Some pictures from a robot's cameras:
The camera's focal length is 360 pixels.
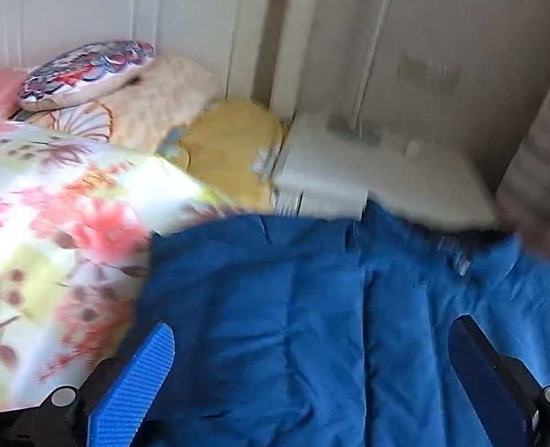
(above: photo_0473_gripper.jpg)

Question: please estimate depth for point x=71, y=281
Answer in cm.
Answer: about 26.0 centimetres

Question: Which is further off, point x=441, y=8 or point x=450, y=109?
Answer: point x=450, y=109

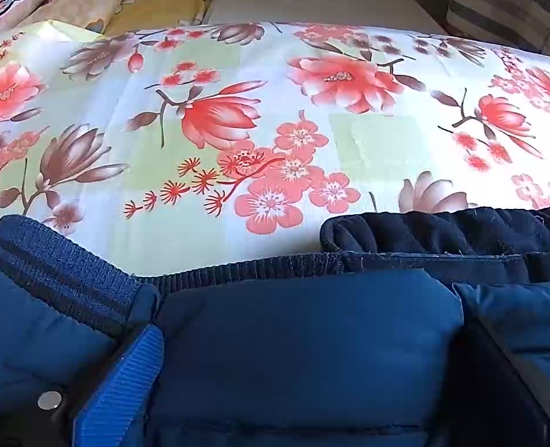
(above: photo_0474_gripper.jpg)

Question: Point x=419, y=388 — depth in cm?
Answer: about 8.6 centimetres

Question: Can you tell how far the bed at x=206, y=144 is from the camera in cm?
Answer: about 19.2 centimetres

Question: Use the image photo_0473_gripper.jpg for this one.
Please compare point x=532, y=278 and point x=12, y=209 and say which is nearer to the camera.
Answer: point x=12, y=209

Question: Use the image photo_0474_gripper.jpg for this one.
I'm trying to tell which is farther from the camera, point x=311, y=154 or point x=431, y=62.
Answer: point x=431, y=62

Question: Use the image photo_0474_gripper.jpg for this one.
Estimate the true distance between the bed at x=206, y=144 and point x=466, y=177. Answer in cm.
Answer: about 14.4 centimetres

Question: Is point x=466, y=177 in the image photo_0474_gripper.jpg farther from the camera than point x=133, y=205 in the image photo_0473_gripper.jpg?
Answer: nope

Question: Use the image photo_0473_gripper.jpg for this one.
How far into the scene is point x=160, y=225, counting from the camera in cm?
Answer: about 33.8 centimetres

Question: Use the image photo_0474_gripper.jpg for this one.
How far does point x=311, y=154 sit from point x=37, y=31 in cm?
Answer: about 31.8 centimetres

